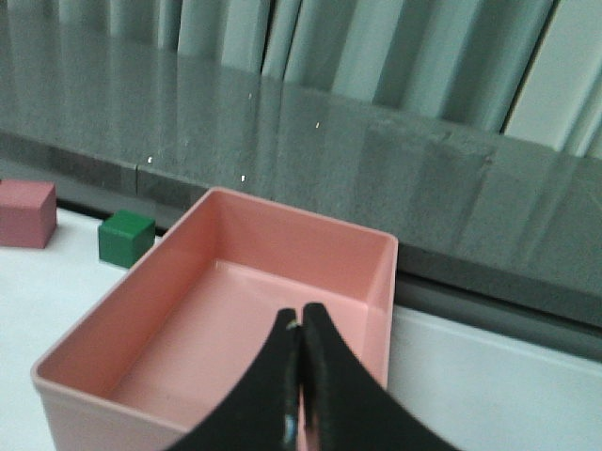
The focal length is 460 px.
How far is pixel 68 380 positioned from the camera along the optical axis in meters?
0.35

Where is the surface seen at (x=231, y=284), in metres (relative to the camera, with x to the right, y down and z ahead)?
(-0.082, 0.087, 0.576)

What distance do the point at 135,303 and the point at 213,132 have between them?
39.7 cm

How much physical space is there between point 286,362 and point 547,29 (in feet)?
3.56

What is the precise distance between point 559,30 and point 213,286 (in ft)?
2.83

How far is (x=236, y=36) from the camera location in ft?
3.62

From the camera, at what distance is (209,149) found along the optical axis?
2.290 feet

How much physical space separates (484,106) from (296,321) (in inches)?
42.35

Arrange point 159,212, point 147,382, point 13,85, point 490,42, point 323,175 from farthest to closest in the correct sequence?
1. point 490,42
2. point 13,85
3. point 323,175
4. point 159,212
5. point 147,382

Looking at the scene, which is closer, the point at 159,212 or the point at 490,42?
the point at 159,212

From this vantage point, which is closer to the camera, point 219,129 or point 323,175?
point 323,175

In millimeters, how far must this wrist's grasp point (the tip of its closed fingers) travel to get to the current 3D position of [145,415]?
232

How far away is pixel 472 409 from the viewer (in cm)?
47.9

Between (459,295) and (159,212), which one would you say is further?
(159,212)

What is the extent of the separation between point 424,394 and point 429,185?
355 millimetres

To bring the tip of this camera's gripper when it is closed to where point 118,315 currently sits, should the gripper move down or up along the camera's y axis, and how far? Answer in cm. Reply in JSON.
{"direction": "down", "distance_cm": 5.5}

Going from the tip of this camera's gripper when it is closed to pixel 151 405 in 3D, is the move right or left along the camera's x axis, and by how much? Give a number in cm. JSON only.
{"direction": "left", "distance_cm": 13.2}

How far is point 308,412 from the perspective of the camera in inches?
3.64

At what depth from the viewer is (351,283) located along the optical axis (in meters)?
0.59

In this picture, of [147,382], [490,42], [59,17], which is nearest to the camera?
[147,382]

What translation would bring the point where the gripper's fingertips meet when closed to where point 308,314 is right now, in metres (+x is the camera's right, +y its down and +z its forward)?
(-0.001, -0.009, -0.009)

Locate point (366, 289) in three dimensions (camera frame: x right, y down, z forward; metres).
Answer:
(0.086, 0.095, 0.585)

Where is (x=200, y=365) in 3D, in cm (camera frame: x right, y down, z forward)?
(-9.6, 14.9, 45.8)

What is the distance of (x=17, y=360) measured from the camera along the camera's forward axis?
0.44m

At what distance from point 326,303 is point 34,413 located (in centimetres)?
32.2

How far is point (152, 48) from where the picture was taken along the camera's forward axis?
113.5 centimetres

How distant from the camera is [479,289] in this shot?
567mm
